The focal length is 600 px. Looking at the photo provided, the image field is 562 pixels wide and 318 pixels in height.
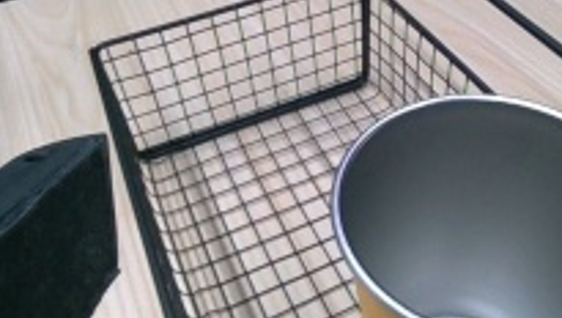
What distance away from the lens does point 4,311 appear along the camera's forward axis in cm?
6.8

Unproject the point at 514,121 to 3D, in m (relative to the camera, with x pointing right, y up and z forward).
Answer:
(0.074, 0.012, 0.182)

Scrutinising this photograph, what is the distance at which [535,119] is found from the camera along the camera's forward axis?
17.7 cm

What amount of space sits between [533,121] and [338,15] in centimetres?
26.4

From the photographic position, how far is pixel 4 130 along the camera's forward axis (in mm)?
369

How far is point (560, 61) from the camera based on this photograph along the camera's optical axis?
35.9 centimetres

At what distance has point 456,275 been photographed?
24.1 cm

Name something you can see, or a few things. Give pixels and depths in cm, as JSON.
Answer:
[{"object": "cup", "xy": [503, 234], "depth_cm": 21.7}]

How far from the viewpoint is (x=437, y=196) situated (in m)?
0.210

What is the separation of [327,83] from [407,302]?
169mm

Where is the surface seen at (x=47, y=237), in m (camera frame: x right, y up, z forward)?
(-0.027, -0.009, 0.075)

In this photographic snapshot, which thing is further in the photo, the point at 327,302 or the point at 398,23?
the point at 398,23

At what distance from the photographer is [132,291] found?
0.282m

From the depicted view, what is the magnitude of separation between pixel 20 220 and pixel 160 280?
124mm

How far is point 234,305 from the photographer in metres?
0.270

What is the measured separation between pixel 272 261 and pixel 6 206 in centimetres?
21.9

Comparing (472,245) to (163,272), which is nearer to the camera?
(163,272)

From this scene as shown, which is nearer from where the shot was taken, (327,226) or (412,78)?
(327,226)
